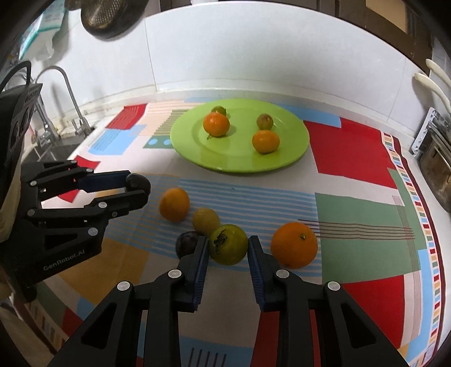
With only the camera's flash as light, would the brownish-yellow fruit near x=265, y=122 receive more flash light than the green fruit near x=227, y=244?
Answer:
No
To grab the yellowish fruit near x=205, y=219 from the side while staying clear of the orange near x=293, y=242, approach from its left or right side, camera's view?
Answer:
Left
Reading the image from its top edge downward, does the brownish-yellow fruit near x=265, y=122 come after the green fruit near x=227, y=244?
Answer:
No
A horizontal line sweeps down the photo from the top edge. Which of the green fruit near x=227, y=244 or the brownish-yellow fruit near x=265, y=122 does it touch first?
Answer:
The brownish-yellow fruit
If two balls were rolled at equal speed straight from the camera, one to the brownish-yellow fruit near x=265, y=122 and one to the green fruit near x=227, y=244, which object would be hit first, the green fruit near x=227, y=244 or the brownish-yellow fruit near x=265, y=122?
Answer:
The green fruit
